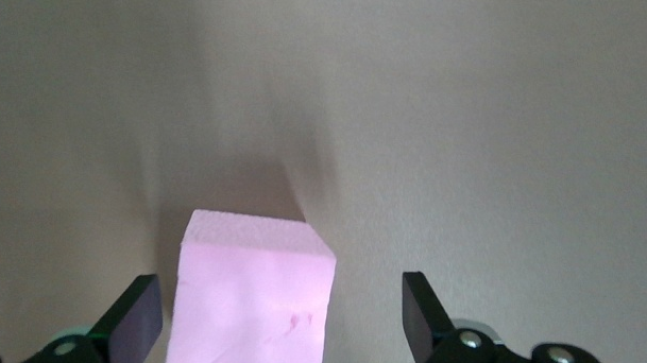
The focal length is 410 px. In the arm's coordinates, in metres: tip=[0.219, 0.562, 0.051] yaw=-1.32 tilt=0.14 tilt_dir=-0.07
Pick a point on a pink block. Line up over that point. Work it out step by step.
Pink block: pixel (256, 275)
Going straight down, the gripper lands at: (282, 278)
Gap right in the image ≈ -0.010 m
Gap up in the image ≈ 0.004 m
Image right, in the arm's axes = (cos(yaw), sin(yaw)) = (cos(-1.32), sin(-1.32)) = (0.248, -0.969)
Image up, in the arm's axes = (-sin(yaw), cos(yaw)) = (0.969, 0.248)
Move = gap right × image right + gap up × image up = -0.010 × (0.248, -0.969) + 0.004 × (0.969, 0.248) = (0.001, 0.011) m
New position = tip + move = (0.219, 0.562) + (0.001, 0.011) = (0.220, 0.573) m
Length of the move = √(0.001² + 0.011²) = 0.011 m
Lined up to begin with (within 0.02 m)? 0.011 < 0.02, so yes
